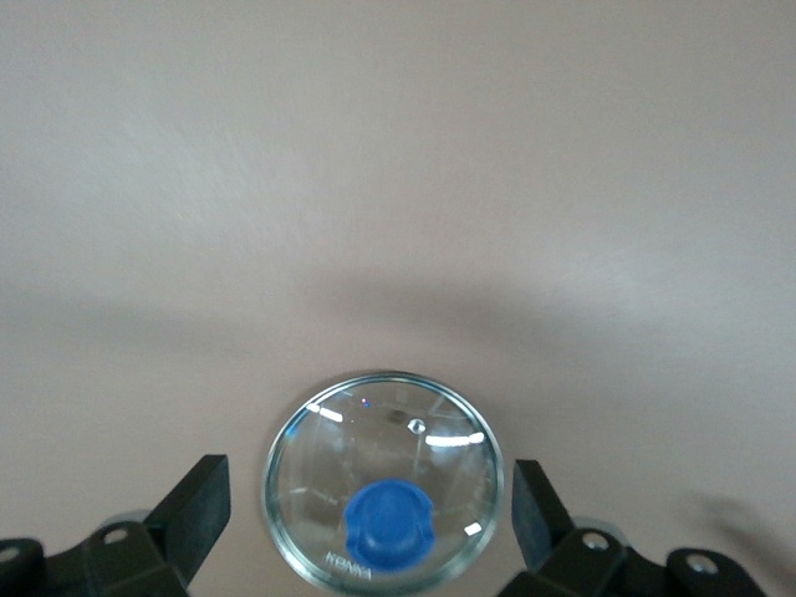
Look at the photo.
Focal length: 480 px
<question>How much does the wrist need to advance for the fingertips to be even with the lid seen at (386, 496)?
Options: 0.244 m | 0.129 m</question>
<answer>0.129 m</answer>
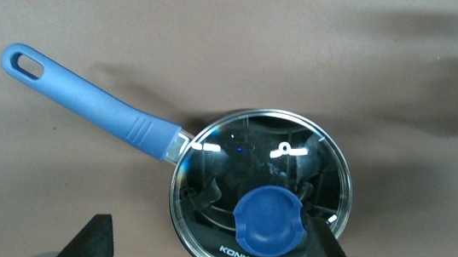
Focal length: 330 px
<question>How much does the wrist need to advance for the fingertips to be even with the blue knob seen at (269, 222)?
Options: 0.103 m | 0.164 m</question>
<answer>0.103 m</answer>
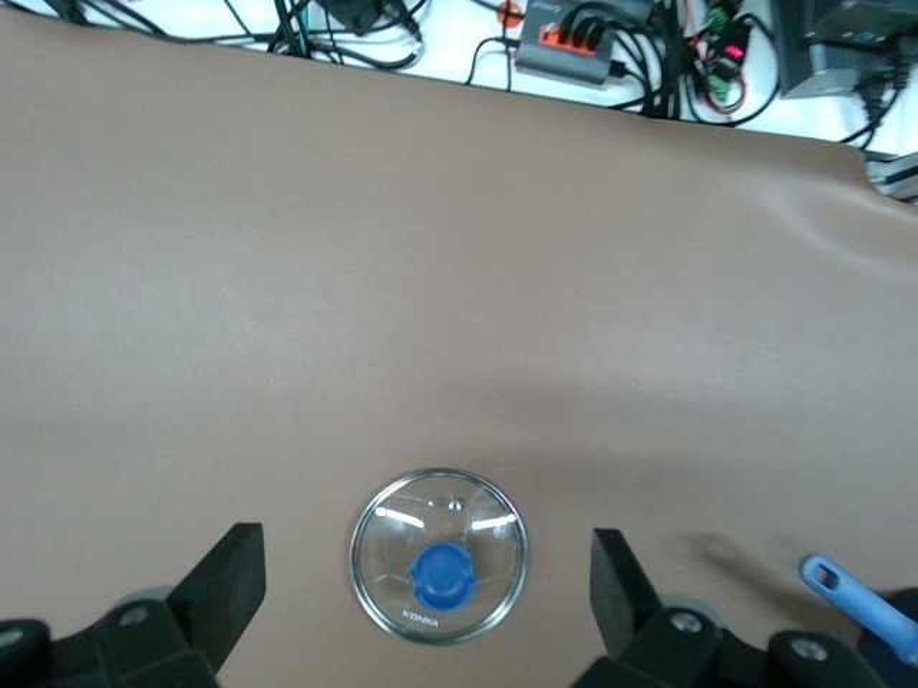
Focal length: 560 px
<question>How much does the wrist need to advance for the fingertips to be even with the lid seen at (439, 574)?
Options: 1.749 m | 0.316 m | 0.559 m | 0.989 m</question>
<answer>0.316 m</answer>
